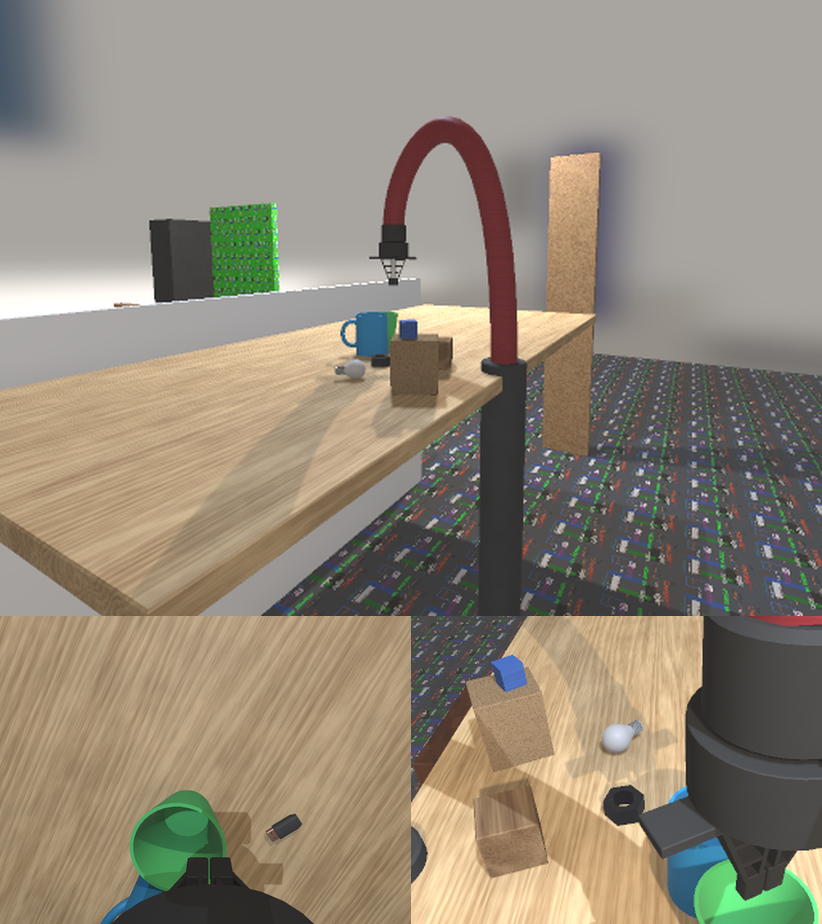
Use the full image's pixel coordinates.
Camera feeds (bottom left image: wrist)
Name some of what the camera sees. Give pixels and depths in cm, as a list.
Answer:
- plug [284, 827]: 29.4 cm
- cup [175, 838]: 29.7 cm

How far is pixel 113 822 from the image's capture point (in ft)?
1.01

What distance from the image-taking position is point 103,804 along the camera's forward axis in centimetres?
30.4

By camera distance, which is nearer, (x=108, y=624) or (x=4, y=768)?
(x=108, y=624)

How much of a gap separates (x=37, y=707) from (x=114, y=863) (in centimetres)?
19.4

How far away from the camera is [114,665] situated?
0.28 metres

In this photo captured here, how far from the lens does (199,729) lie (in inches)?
11.26

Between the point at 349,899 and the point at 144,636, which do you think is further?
the point at 349,899

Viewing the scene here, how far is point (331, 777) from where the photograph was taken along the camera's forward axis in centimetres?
29.3

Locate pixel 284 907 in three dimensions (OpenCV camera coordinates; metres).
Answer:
(0.020, 0.035, 0.068)

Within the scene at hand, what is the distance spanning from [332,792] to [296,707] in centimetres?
10.1

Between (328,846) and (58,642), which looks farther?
(328,846)

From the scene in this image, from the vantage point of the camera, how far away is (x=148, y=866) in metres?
0.24

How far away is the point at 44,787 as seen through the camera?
302 mm

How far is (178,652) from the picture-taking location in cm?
27.2

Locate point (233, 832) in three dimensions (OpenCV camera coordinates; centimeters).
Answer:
(3.2, 7.1, 30.7)

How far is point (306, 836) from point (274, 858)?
0.04 m

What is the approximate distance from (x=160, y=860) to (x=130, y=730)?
13.8cm
